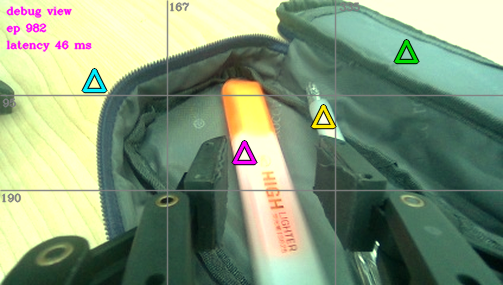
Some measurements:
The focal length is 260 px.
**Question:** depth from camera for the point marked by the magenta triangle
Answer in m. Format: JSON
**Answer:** {"value_m": 0.122}

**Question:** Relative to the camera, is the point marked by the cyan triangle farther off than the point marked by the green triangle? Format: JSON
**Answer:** {"value": true}

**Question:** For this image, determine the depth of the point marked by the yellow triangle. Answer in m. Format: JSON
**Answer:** {"value_m": 0.137}

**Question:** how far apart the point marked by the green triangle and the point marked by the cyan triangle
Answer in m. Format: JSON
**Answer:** {"value_m": 0.216}

